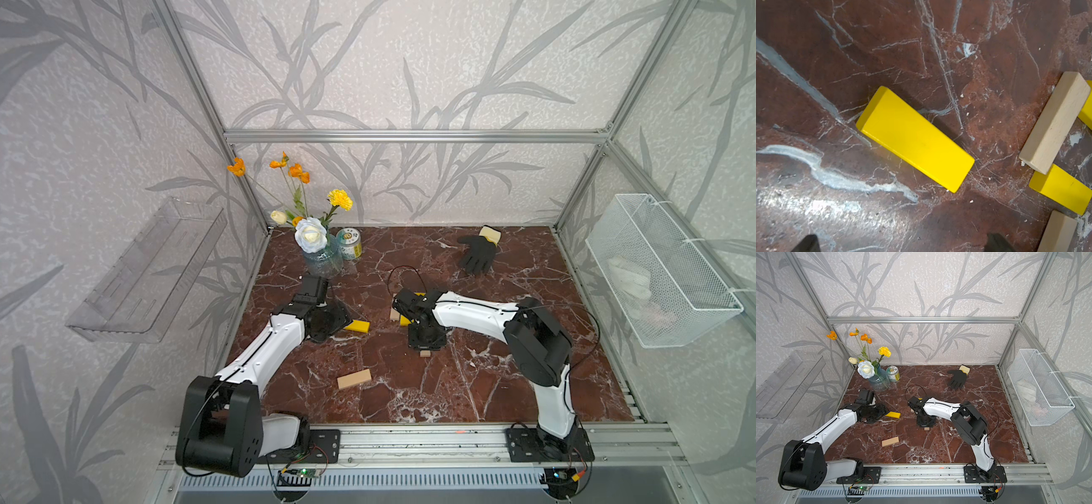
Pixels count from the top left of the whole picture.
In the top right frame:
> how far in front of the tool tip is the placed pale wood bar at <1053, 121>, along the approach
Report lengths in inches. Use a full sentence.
Along the tool axis, the placed pale wood bar at <1053, 121> sits beyond the tool tip by 4.8in.
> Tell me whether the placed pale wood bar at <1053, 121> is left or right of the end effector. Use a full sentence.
In the photo, the placed pale wood bar at <1053, 121> is found to the right of the gripper.
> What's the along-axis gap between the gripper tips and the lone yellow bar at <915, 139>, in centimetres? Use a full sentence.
The along-axis distance from the fingertips to the lone yellow bar at <915, 139> works out to 6.8cm.
